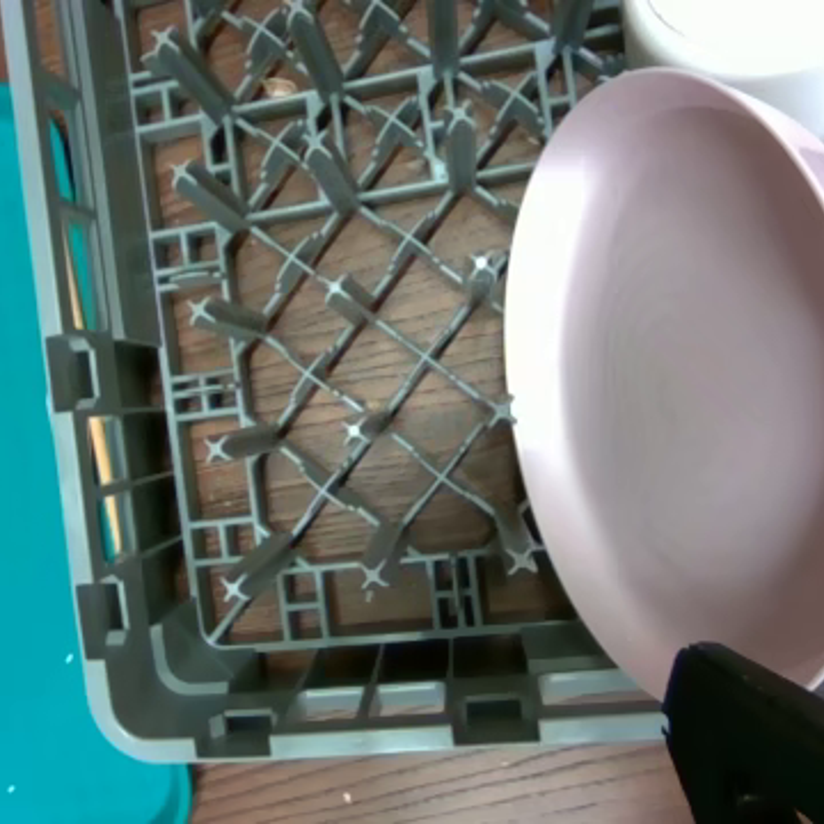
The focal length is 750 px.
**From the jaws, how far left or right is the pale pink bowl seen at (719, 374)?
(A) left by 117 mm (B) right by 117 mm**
(B) right by 117 mm

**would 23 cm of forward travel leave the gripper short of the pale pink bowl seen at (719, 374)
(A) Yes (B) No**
(B) No

